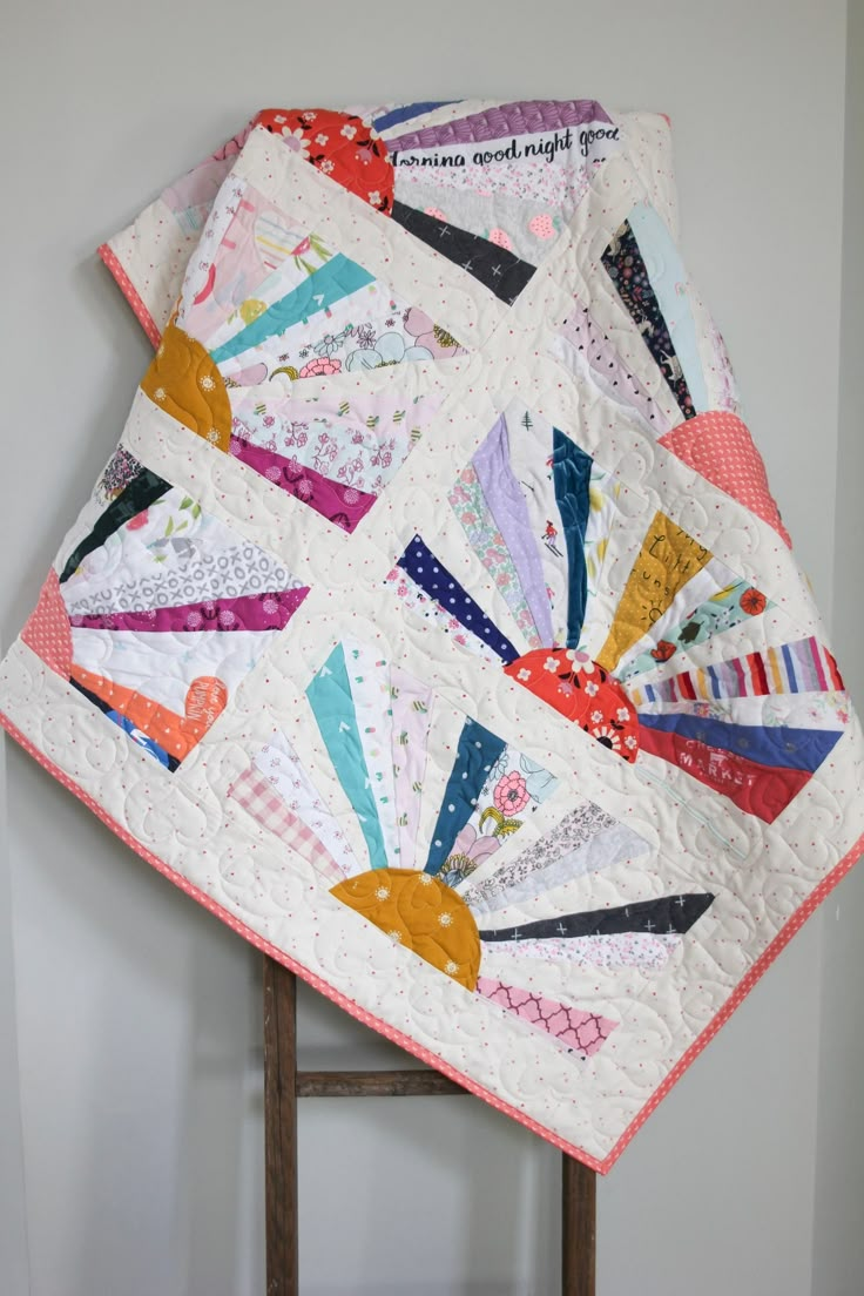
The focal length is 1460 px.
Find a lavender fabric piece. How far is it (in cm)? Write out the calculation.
Pixel: (513, 524)
Edge pixels: (492, 427), (549, 646)
Size in the image = sqrt((549 - 492)^2 + (646 - 427)^2) = 226 px
True size ≈ 20.7 cm
Distance from the camera = focal length * true size / size in the image = 1460 * 20.7 / 226 = 133.7 cm
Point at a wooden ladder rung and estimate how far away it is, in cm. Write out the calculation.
Pixel: (375, 1084)
Edge pixels: (297, 1084), (466, 1091)
Size in the image = sqrt((466 - 297)^2 + (1091 - 1084)^2) = 169 px
True size ≈ 16.2 cm
Distance from the camera = focal length * true size / size in the image = 1460 * 16.2 / 169 = 140.0 cm
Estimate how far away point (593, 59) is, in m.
1.40
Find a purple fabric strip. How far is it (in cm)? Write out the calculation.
Pixel: (204, 615)
Edge pixels: (73, 623), (298, 606)
Size in the image = sqrt((298 - 73)^2 + (623 - 606)^2) = 226 px
True size ≈ 20.6 cm
Distance from the camera = focal length * true size / size in the image = 1460 * 20.6 / 226 = 133.1 cm
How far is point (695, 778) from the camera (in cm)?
132.6
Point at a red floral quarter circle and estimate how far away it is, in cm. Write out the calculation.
Pixel: (337, 149)
Edge pixels: (265, 108), (392, 187)
Size in the image = sqrt((392 - 265)^2 + (187 - 108)^2) = 150 px
True size ≈ 13.6 cm
Distance from the camera = focal length * true size / size in the image = 1460 * 13.6 / 150 = 132.4 cm
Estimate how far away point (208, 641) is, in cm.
132.9
